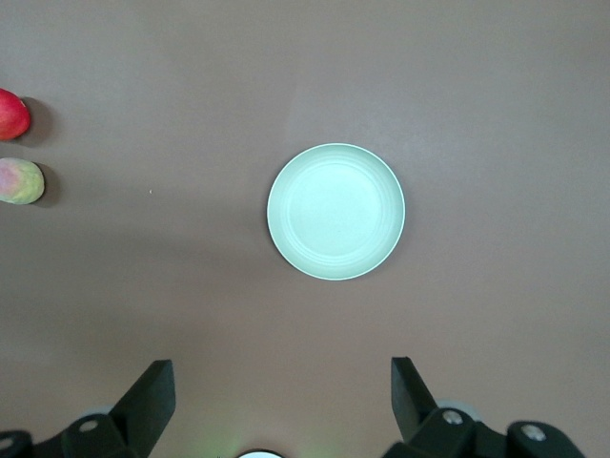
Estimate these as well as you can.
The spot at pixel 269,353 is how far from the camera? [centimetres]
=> approx. 66.6 centimeters
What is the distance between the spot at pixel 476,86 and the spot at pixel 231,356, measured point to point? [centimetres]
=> approx. 61.9 centimeters
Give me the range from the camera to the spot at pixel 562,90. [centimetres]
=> approx. 58.0 centimeters
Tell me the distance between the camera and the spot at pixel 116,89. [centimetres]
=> approx. 60.2 centimeters
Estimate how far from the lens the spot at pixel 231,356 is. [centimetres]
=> approx. 66.9 centimeters
